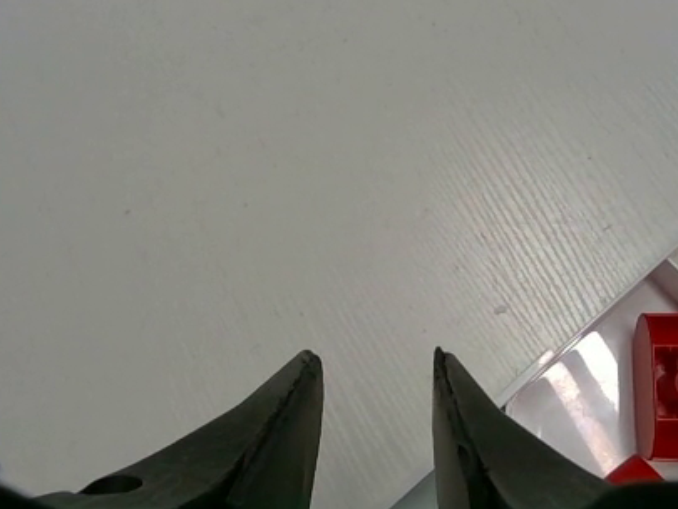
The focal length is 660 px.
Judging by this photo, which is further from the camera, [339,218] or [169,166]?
[169,166]

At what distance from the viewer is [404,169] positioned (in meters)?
0.355

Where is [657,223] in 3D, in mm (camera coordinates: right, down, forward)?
(158, -16, 313)

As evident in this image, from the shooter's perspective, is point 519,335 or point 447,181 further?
point 447,181

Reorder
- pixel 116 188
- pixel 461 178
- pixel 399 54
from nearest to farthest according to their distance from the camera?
pixel 461 178
pixel 399 54
pixel 116 188

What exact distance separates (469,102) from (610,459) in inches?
7.76

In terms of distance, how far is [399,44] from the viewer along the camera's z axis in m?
0.376

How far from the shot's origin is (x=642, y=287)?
0.991 ft

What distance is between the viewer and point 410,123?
362mm

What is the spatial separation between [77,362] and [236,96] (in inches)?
6.90

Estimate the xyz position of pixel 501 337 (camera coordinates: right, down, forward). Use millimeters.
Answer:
(81, 41, 318)

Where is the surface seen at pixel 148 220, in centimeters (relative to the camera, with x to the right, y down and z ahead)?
(-10.8, -1.9, 38.7)

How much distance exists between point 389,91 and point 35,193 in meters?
0.220

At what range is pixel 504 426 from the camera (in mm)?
97

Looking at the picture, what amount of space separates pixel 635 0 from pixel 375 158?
0.539ft

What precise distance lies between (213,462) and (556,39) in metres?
0.333

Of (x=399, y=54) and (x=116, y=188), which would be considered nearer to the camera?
(x=399, y=54)

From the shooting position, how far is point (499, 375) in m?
0.314

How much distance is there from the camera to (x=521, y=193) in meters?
0.335

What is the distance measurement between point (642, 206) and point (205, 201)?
9.27 inches

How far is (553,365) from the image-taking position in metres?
0.305

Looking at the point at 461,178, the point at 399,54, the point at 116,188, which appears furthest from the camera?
the point at 116,188

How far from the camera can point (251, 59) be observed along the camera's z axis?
398mm
